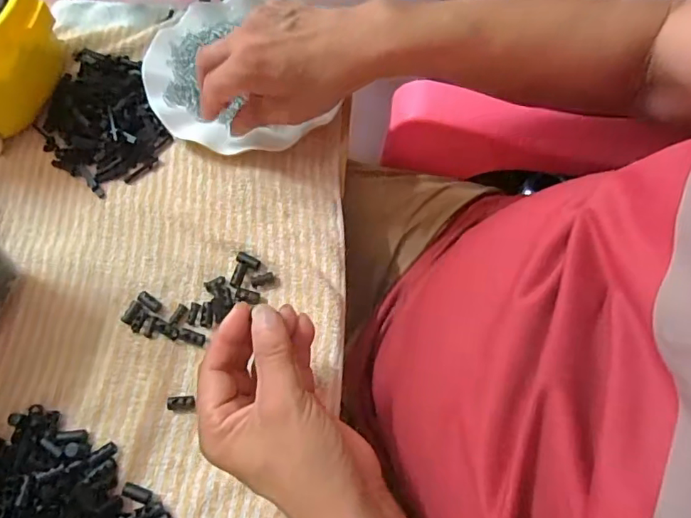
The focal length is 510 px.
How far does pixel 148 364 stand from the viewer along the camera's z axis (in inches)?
14.23

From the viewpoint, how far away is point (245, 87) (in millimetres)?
350

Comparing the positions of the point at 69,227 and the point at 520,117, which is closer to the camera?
the point at 69,227

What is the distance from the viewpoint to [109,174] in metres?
0.422

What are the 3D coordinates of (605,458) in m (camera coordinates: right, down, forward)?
(0.113, 0.088, 0.235)

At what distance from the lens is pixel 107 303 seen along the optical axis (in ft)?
1.240

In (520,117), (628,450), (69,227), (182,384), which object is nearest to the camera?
(628,450)

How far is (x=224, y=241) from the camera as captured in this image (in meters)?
0.400

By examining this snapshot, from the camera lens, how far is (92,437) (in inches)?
13.21

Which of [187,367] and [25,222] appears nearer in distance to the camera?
[187,367]

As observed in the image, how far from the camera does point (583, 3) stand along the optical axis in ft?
1.242

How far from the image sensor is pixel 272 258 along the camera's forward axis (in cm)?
39.4

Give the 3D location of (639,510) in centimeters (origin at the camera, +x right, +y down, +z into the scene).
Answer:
(11.9, 10.3, 22.1)

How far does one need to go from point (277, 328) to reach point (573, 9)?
0.304m

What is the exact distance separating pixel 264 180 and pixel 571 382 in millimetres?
275

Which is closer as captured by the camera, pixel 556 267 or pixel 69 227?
pixel 556 267

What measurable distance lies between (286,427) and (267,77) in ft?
0.742

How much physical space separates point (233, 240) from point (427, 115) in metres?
0.207

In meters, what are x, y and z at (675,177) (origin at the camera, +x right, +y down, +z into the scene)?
(0.168, -0.042, 0.280)

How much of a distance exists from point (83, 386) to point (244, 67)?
0.834 ft

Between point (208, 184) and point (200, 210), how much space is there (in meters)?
0.028

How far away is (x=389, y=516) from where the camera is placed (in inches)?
10.71

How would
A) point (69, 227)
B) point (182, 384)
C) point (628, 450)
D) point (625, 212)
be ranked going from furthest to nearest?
1. point (69, 227)
2. point (182, 384)
3. point (625, 212)
4. point (628, 450)
